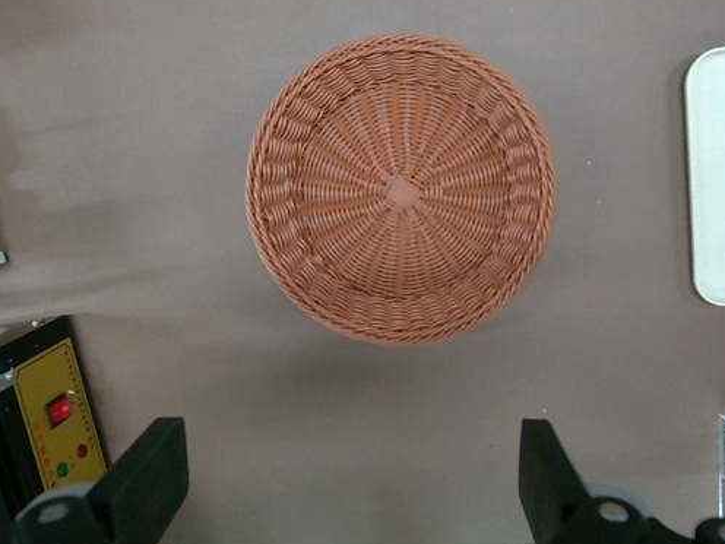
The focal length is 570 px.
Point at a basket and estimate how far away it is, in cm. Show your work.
Location: (401, 168)
Opposite edges: (247, 190), (556, 190)
Span in pixels = 556 - 247 = 309 px
True span ≈ 29.0 cm
Distance = focal length · true span / span in pixels = 570 · 29.0 / 309 = 53.5 cm
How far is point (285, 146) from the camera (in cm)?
54.9
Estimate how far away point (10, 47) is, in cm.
56.5
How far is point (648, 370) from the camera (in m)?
0.620
